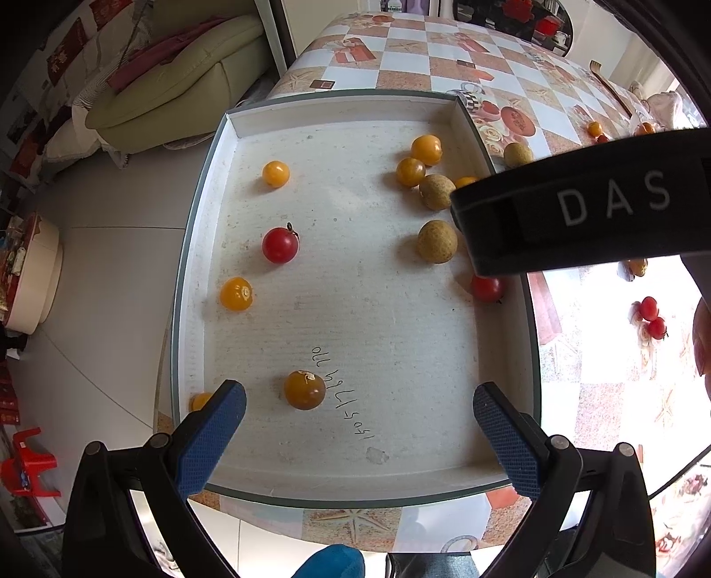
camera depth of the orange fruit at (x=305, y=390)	13.7 cm
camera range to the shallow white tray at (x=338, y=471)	14.4 cm
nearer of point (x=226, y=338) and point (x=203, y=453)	Point (x=203, y=453)
